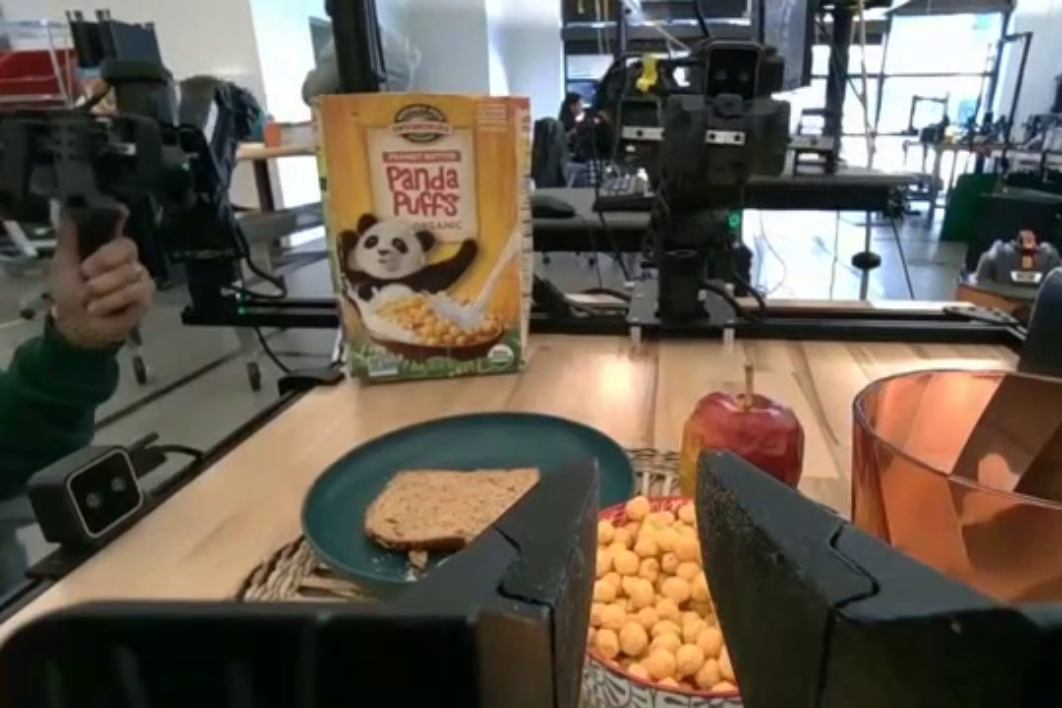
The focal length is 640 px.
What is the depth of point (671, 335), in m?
0.748
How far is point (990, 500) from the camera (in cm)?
14.2
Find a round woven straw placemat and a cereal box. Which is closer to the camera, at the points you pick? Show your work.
Round woven straw placemat: at (290, 577), depth ≈ 35.4 cm
Cereal box: at (421, 154), depth ≈ 56.3 cm
Comparison: 35.4 < 56.3
Answer: round woven straw placemat
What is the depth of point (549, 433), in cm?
46.6
